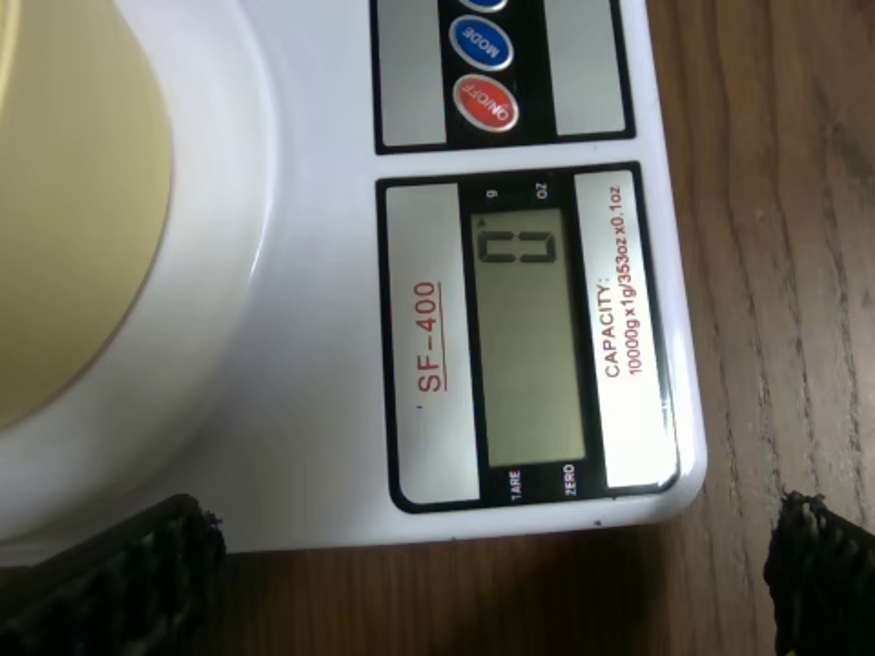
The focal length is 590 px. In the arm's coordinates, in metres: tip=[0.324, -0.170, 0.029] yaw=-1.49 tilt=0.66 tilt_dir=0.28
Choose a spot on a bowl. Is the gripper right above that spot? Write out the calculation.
Bowl: pixel (4, 219)
Going straight down, the gripper lands at: (508, 522)
Gap right in the picture ~ -0.056 m
Gap up in the picture ~ 0.042 m
Picture right, in the arm's axes = (cos(yaw), sin(yaw)) = (cos(-1.49), sin(-1.49)) = (0.081, -0.997)
Picture up, in the arm's axes = (-sin(yaw), cos(yaw)) = (0.997, 0.081)
Move = gap right * picture right + gap up * picture up = -0.056 * (0.081, -0.997) + 0.042 * (0.997, 0.081) = (0.037, 0.059) m
New position = tip + move = (0.324, -0.170) + (0.037, 0.059) = (0.361, -0.111) m
Distance to move = sqrt(0.037**2 + 0.059**2) = 0.070 m
Lined up (within 0.02 m)? 0.070 >= 0.02, so no
